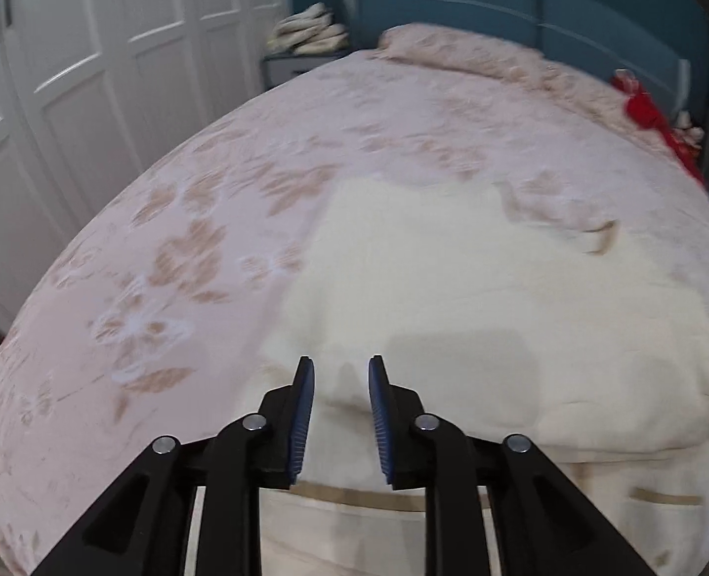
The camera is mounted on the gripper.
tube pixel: no tube in view
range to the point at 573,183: 40.1 centimetres
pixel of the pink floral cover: 183,260
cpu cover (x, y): not in the image
